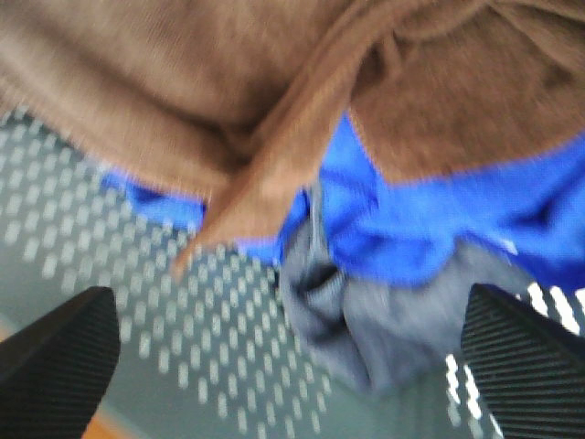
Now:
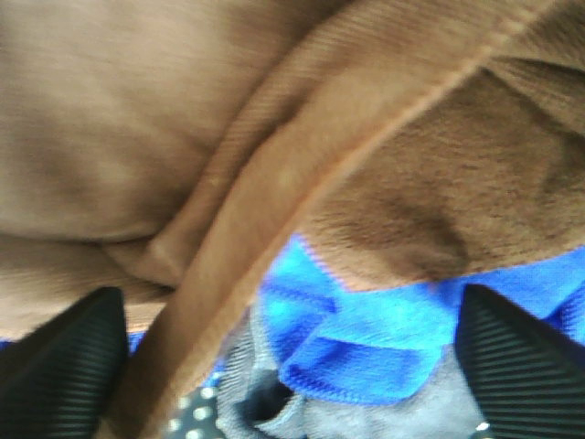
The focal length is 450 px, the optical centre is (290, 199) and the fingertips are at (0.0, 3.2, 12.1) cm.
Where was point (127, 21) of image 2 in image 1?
out of view
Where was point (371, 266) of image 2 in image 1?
[405, 157]
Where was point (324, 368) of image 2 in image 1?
[362, 252]
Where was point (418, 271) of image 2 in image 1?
[439, 164]
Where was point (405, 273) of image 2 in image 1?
[429, 164]
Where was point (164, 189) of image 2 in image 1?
[273, 84]
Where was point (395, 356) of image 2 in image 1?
[417, 244]
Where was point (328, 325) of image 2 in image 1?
[369, 213]
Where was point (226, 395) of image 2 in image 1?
[286, 270]
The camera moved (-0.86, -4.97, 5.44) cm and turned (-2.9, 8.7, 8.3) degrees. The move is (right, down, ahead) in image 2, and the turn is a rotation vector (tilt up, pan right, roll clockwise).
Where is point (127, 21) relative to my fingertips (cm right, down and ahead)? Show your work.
Match in image 1: out of view, so can't triangulate
Depth by eye ≈ 10.5 cm
Right of the camera = (x - centre x) · depth / focal length = (127 - 290) · 10.5 / 450 = -3.8 cm
Down from the camera = (y - centre y) · depth / focal length = (21 - 199) · 10.5 / 450 = -4.2 cm
Offset = (right, down, depth) - fingertips = (-3.8, -4.2, 10.5) - (0.0, 3.2, 12.1) = (-3.8, -7.4, -1.6) cm
Between the fingers? no
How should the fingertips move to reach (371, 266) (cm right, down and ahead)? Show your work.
Match in image 1: (405, 157)
Lens distortion: small
Without the rotation = (405, 157) rotated by (2.9, -8.7, -8.3) degrees = (326, 124)
Disparity in y = 124 - 266 = -142 px
Pixels from centre = 124 - 199 = -75 px
Depth = (focal length · move down - pixels from centre · move ahead) / disparity = (450 · (-4.97) - (-75) · 5.44) / (-142) = (-2236.5 - (-408)) / (-142) = -1828.5 / (-142) = 12.9 cm
Right of the camera = (x - centre x) · depth / focal length = (371 - 290) · 12.9 / 450 = 2.3 cm
Down from the camera = (y - centre y) · depth / focal length = (266 - 199) · 12.9 / 450 = 1.9 cm
Offset = (right, down, depth) - fingertips = (2.3, 1.9, 12.9) - (0.0, 3.2, 12.1) = (2.3, -1.3, 0.8) cm
Between the fingers? maybe
